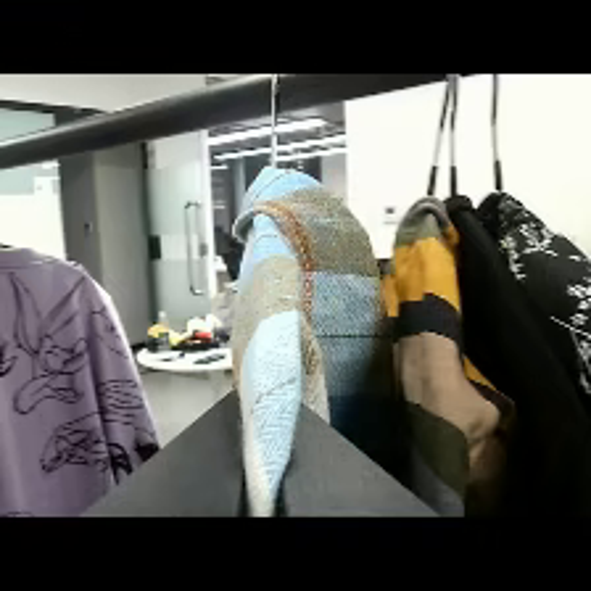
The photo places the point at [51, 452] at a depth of 0.768 metres.
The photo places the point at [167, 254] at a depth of 4.773 metres.
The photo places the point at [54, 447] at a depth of 0.769 metres.
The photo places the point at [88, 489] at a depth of 0.770 metres.
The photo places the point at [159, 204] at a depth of 4.768 metres.
